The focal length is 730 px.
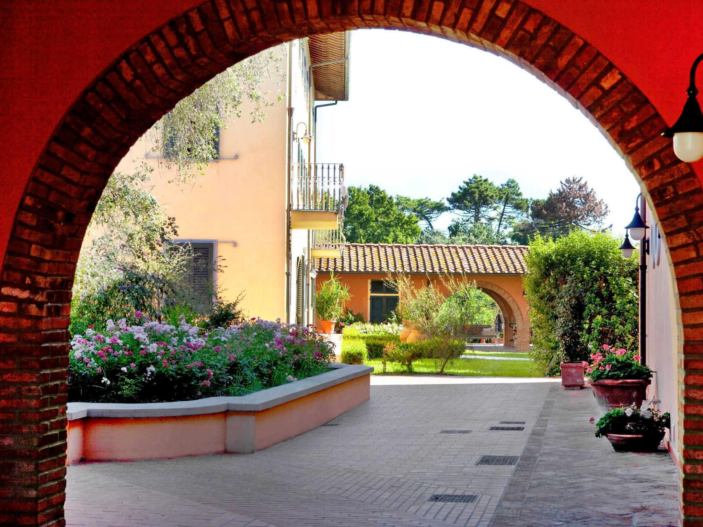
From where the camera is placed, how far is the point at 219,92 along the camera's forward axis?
35.6 feet

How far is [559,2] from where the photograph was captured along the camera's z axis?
150 inches

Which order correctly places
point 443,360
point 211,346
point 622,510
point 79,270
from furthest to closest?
point 443,360 > point 79,270 > point 211,346 > point 622,510

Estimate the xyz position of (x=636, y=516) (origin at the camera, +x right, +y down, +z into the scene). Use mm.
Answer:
(1908, 1697, 4918)

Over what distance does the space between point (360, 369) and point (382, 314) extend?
16.2 meters

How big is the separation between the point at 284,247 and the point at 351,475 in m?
8.58

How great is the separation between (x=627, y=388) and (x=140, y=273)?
7008mm

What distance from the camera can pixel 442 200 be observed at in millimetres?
65062

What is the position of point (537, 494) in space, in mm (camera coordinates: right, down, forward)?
(1428, 1775, 5633)

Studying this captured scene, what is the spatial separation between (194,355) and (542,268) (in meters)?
10.1

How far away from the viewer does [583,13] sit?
3.80 meters

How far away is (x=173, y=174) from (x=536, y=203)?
46740 mm

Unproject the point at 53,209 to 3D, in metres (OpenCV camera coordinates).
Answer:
(-1.77, -0.32, 4.35)

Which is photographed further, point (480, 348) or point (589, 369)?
point (480, 348)

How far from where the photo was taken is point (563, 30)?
3.81 m

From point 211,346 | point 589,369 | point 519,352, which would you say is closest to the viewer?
point 211,346

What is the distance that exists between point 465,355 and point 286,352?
14.1m

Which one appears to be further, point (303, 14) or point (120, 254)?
point (120, 254)

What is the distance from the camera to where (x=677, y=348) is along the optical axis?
4.00 m

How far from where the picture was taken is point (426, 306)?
17.7m

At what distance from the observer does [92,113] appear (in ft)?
14.0

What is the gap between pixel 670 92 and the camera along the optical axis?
3.76 metres

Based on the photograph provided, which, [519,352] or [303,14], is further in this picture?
[519,352]
